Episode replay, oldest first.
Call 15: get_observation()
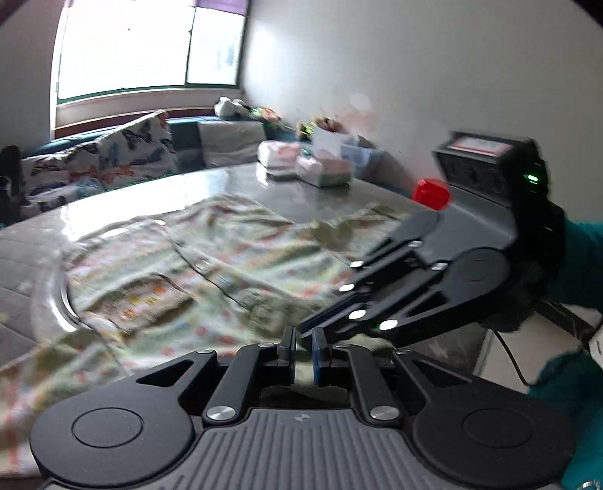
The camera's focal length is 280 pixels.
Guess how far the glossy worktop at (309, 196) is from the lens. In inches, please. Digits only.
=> 17.9
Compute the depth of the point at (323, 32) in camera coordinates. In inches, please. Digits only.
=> 63.4
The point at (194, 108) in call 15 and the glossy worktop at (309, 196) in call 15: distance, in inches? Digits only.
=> 73.3
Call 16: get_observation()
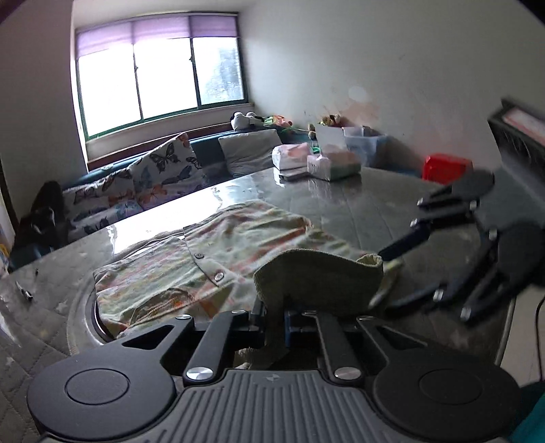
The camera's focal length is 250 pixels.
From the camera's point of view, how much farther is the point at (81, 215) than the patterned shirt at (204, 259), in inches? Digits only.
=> 42.3
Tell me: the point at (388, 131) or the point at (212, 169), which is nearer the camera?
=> point at (388, 131)
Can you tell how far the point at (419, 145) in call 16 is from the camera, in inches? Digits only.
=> 62.2
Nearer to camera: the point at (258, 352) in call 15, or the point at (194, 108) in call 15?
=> point at (258, 352) in call 15
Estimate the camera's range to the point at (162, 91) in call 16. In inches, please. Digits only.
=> 91.3
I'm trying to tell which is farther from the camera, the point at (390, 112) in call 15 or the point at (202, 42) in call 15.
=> point at (202, 42) in call 15
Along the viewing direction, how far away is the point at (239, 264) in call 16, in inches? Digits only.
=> 12.8
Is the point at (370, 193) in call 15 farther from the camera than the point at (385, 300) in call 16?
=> yes
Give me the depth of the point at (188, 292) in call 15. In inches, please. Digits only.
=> 8.6
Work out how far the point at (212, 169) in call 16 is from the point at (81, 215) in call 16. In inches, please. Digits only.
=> 45.6
